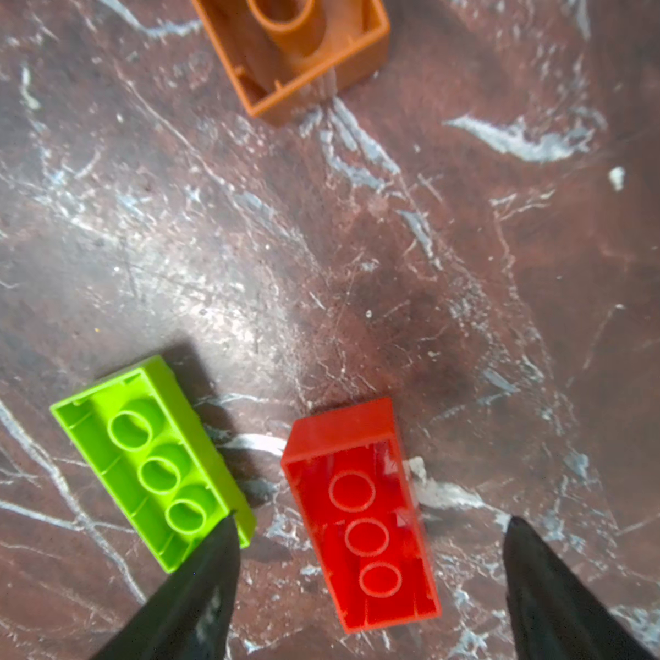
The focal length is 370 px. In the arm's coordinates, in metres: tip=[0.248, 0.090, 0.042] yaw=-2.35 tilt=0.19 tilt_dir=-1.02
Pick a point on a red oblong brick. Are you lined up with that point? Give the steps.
Red oblong brick: pixel (358, 501)
Where the gripper would land: (369, 499)
Gap right in the picture ≈ -0.004 m
Gap up in the picture ≈ -0.001 m
Picture right, in the arm's axes = (cos(yaw), sin(yaw)) = (cos(-2.35), sin(-2.35)) = (-0.703, -0.711)
Picture up, in the arm's axes = (-sin(yaw), cos(yaw)) = (0.711, -0.703)
Move = gap right × picture right + gap up × picture up = -0.004 × (-0.703, -0.711) + (-0.001) × (0.711, -0.703) = (0.002, 0.004) m
Target = tip + move = (0.248, 0.090) + (0.002, 0.004) = (0.250, 0.094) m
Distance to move = √(0.002² + 0.004²) = 0.004 m
Lined up (within 0.02 m)? 0.004 < 0.02, so yes
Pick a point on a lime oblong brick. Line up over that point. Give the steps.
Lime oblong brick: pixel (152, 457)
Where the gripper would land: (369, 499)
Gap right in the picture ≈ -0.066 m
Gap up in the picture ≈ 0.006 m
Picture right, in the arm's axes = (cos(yaw), sin(yaw)) = (cos(-2.35), sin(-2.35)) = (-0.703, -0.711)
Picture up, in the arm's axes = (-sin(yaw), cos(yaw)) = (0.711, -0.703)
Move = gap right × picture right + gap up × picture up = -0.066 × (-0.703, -0.711) + 0.006 × (0.711, -0.703) = (0.051, 0.043) m
Target = tip + move = (0.248, 0.090) + (0.051, 0.043) = (0.299, 0.133) m
Distance to move = √(0.051² + 0.043²) = 0.067 m
Lined up already (within 0.02 m)? 0.067 ≥ 0.02, so no
